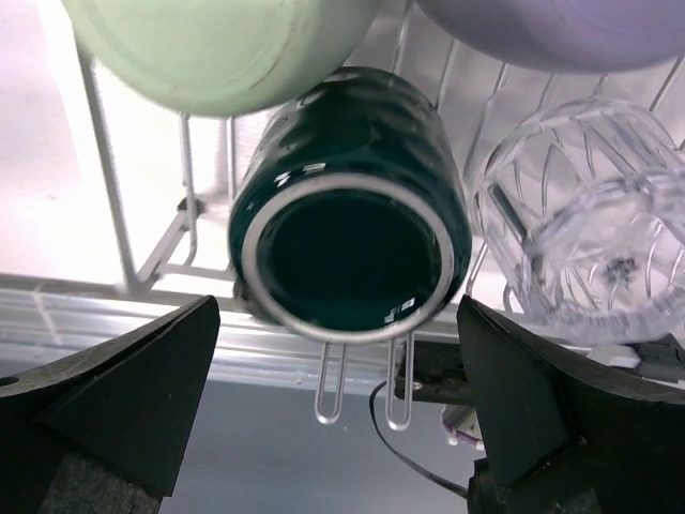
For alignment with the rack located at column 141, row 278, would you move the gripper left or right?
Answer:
Left
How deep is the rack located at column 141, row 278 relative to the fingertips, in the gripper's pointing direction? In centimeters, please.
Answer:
4.4 cm
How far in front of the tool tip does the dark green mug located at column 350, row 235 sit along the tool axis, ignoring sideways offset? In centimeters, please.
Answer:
0.9 cm
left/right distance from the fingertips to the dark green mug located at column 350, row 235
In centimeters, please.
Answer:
Right: 0.5 cm
